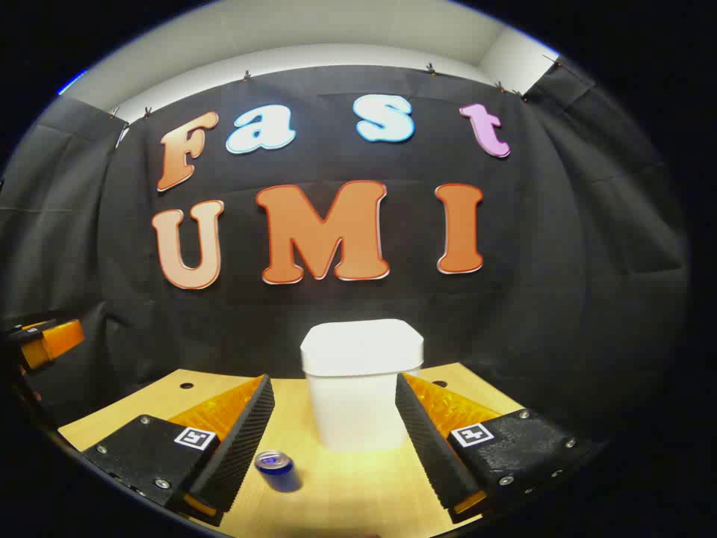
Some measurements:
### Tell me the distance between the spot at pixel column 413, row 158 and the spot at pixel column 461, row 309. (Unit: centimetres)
Approximately 52.5 cm.

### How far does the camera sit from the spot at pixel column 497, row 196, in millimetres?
Approximately 641 mm.

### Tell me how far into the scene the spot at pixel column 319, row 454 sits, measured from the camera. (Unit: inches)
Approximately 12.6 in.

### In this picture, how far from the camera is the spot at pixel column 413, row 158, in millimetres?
Approximately 606 mm.

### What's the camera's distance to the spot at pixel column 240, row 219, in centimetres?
Approximately 57.7 cm.

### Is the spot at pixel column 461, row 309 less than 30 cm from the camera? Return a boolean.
False

